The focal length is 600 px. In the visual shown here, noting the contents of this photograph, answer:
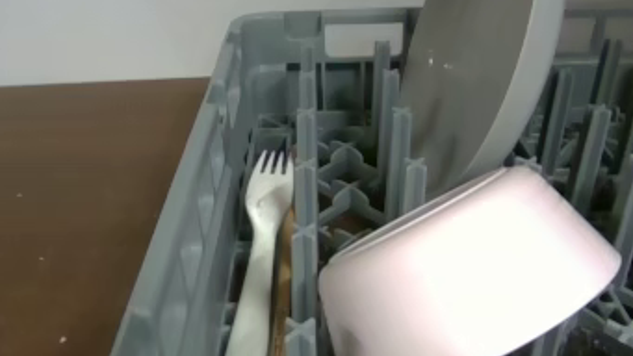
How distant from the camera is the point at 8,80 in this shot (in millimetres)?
610

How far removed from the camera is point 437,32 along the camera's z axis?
425 millimetres

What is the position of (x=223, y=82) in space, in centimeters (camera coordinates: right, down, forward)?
(-5.6, -5.7, 35.3)

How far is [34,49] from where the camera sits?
1.940ft

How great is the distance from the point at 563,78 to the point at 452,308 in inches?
10.50

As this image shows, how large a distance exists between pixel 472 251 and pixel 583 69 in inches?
12.18

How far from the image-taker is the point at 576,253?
0.680ft

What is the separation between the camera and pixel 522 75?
275mm

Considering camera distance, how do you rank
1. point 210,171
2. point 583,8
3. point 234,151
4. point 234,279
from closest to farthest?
point 210,171
point 234,279
point 234,151
point 583,8

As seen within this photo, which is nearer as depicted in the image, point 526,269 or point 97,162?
point 526,269

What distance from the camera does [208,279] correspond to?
0.947 ft

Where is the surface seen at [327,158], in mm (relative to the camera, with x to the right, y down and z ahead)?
(7, -15, 447)

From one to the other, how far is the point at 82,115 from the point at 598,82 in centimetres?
43.8

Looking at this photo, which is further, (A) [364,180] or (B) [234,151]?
(A) [364,180]

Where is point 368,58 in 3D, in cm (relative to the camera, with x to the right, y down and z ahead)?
(4.1, -9.7, 48.5)

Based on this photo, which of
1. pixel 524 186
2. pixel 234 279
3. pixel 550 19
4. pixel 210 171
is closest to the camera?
pixel 524 186

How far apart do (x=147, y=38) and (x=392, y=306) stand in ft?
1.538

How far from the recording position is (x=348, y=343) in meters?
0.222

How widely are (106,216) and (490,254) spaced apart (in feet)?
0.983

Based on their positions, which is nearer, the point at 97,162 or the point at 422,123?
the point at 422,123

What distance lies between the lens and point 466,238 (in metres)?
0.209

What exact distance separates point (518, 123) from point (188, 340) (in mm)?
175

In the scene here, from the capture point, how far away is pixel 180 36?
593 mm
